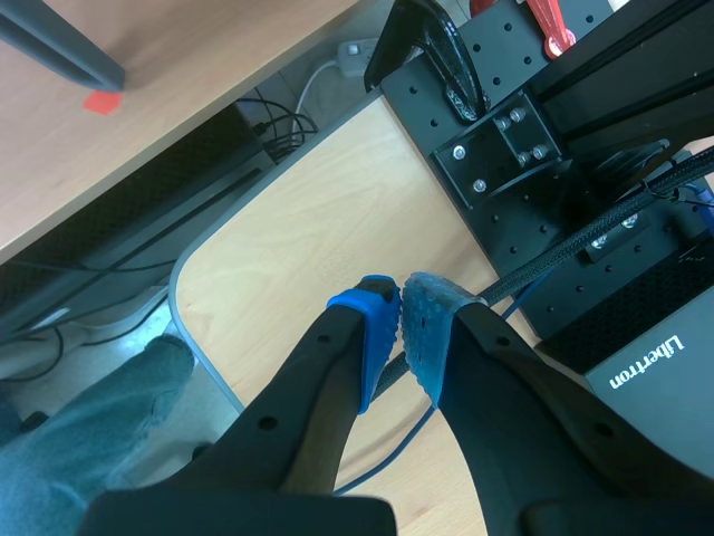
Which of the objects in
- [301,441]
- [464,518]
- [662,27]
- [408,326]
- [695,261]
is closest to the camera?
[301,441]

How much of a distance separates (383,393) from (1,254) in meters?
0.330

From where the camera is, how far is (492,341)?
9.1 cm

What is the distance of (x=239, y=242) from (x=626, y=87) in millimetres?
271

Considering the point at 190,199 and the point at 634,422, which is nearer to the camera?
the point at 634,422

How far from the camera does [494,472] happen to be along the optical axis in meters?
0.087

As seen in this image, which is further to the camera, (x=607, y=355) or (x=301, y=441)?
(x=607, y=355)

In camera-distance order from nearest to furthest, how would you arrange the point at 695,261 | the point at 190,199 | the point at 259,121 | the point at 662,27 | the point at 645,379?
the point at 662,27 < the point at 645,379 < the point at 695,261 < the point at 190,199 < the point at 259,121

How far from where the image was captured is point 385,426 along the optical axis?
37.8cm

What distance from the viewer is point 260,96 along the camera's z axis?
102.4 cm

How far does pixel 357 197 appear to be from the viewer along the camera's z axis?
35.1cm

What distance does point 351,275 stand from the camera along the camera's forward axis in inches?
14.08

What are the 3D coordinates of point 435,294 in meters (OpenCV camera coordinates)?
(0.019, 0.005, 0.114)

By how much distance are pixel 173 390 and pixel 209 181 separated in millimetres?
558

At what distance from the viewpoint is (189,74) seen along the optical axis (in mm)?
341

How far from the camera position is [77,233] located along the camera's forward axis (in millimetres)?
489

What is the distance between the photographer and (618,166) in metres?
0.284

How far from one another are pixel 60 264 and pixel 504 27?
0.514 m

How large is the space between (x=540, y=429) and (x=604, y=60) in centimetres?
22.1

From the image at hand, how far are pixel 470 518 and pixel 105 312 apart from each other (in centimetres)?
91.8

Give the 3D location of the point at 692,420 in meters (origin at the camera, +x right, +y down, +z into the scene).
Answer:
(0.235, 0.102, 0.308)

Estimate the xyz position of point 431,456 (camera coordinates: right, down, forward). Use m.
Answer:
(0.062, 0.159, 0.386)

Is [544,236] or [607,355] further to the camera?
[544,236]
